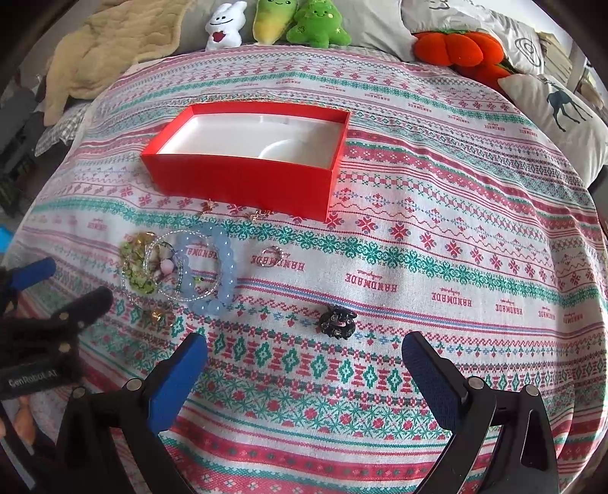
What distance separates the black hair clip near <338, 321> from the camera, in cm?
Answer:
14.7 cm.
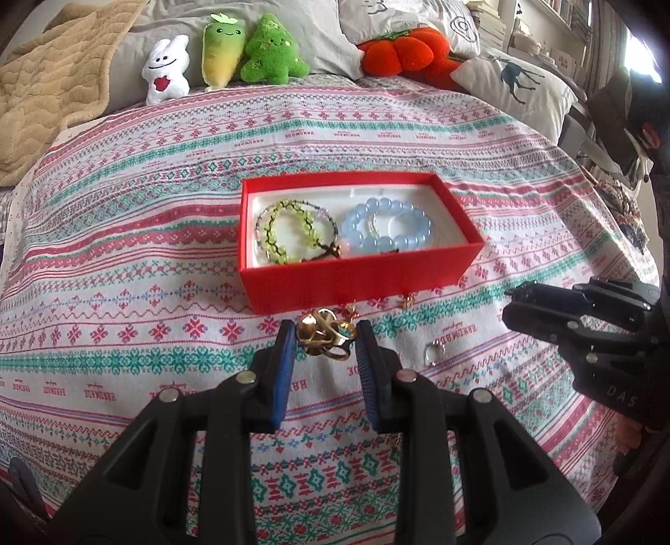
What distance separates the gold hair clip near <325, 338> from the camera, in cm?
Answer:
11.6 cm.
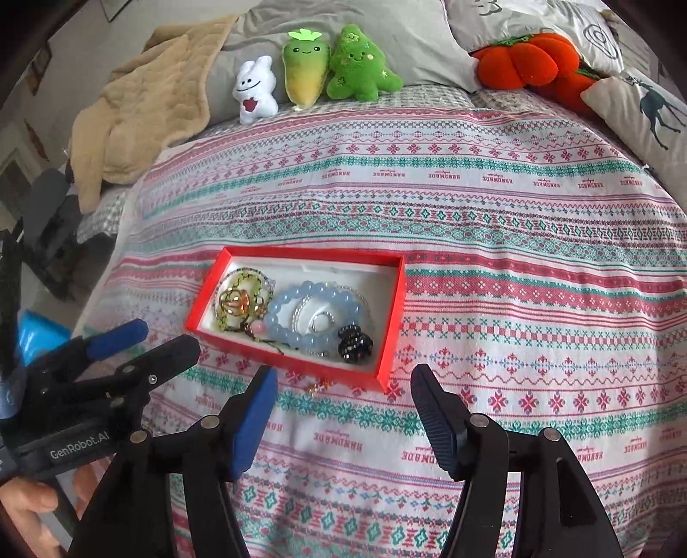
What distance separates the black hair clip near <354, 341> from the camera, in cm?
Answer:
17.4 cm.
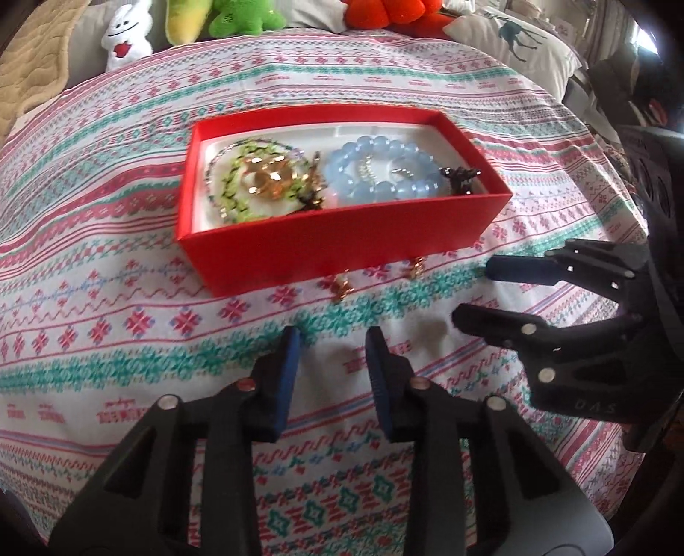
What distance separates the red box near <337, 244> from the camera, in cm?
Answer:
12.3 cm.
